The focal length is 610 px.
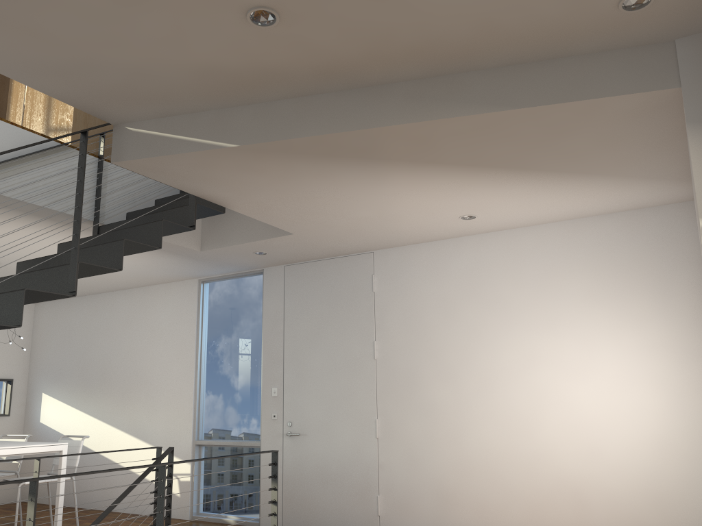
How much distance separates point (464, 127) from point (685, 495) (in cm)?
256

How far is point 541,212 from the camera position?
3.98m

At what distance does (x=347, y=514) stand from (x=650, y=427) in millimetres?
2252

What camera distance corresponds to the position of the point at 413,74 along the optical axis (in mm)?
2672

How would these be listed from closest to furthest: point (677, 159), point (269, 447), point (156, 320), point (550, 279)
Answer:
point (677, 159) → point (550, 279) → point (269, 447) → point (156, 320)

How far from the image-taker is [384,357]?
4.69 metres

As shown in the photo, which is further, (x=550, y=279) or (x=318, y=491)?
(x=318, y=491)

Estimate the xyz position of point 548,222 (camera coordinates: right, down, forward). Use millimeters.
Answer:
(1364, -391, 4192)

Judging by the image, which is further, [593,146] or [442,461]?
[442,461]

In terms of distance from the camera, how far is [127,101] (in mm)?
2861

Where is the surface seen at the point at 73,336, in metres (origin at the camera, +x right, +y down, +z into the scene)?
(-3.05, 0.63, 6.67)

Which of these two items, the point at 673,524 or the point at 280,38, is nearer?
the point at 280,38

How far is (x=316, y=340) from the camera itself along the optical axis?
503 centimetres

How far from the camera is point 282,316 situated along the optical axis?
17.2ft

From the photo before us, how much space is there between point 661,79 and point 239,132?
1838 mm

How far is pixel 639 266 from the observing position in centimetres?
387

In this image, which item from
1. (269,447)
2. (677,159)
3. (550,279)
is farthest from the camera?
(269,447)

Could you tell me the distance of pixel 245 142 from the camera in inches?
113

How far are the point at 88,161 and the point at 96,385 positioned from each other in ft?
10.2

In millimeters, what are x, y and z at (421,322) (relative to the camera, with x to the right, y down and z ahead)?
(534, 332, 4578)

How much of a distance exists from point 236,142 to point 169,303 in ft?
11.3

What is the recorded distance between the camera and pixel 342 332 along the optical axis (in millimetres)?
4914

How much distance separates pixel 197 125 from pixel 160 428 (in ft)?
12.1
